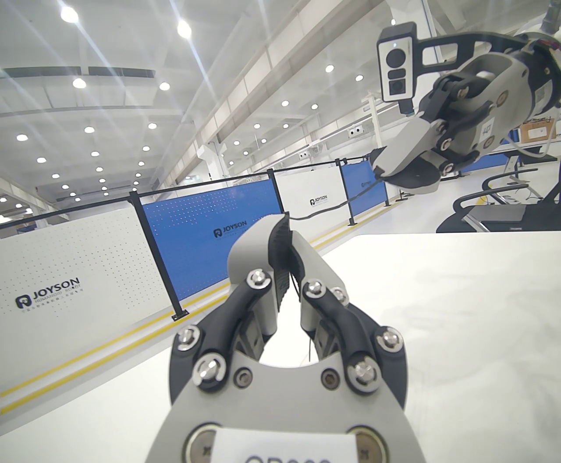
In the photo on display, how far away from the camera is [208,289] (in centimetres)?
220.3

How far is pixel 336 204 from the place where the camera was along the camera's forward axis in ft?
11.47

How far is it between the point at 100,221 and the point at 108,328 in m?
0.92

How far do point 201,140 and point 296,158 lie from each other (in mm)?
2631

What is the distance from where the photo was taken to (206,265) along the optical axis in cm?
217.9

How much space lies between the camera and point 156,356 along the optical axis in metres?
0.38

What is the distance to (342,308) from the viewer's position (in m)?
0.08

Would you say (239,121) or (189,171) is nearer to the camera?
(239,121)

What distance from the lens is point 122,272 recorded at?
1746 millimetres

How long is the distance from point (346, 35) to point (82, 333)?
620.2 cm

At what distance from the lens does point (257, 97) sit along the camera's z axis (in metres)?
4.78

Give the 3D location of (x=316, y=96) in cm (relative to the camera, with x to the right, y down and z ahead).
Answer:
(76.3, -322.7, 492.7)

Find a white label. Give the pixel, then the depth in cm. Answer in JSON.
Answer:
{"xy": [285, 446], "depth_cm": 4.5}

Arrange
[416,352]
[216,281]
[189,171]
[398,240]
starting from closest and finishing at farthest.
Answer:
[416,352]
[398,240]
[216,281]
[189,171]

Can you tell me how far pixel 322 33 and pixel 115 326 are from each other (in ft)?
17.83

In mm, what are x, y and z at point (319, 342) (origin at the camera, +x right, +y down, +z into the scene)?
(15, 47, 88)

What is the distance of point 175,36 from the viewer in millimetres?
3044

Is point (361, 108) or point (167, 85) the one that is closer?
point (167, 85)
